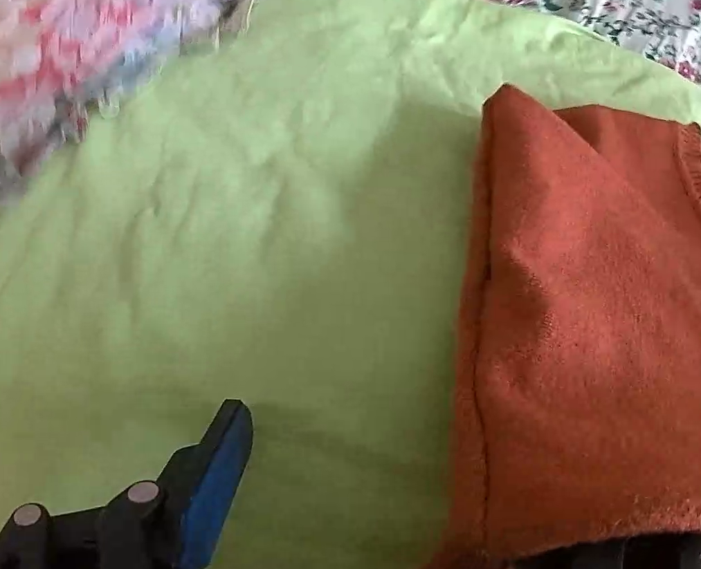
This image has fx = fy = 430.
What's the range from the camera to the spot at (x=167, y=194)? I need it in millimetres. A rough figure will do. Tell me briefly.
Maybe 183 millimeters.
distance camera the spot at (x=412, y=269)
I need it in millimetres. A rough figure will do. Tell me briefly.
Estimated at 161 millimeters.
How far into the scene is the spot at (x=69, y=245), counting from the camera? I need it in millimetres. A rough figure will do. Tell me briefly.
165 millimeters or so.
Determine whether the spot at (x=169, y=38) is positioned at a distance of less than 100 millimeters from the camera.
No.
